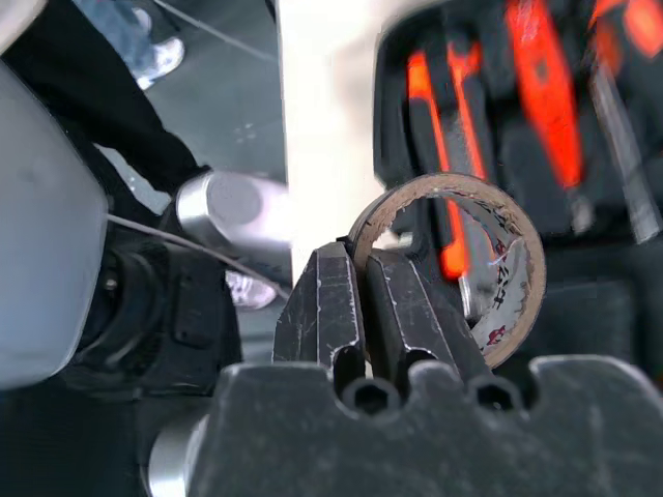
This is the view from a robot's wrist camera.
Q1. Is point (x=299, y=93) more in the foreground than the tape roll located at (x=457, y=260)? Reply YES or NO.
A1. NO

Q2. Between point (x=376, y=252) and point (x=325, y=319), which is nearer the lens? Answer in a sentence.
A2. The nearer to the camera, of point (x=325, y=319) and point (x=376, y=252), is point (x=325, y=319).

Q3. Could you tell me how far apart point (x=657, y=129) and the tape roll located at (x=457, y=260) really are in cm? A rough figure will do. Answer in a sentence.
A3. As the crow flies, point (x=657, y=129) to the tape roll located at (x=457, y=260) is 9 cm.

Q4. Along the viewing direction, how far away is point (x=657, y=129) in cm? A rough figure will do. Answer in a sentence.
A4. In this image, the depth of point (x=657, y=129) is roughly 16 cm.

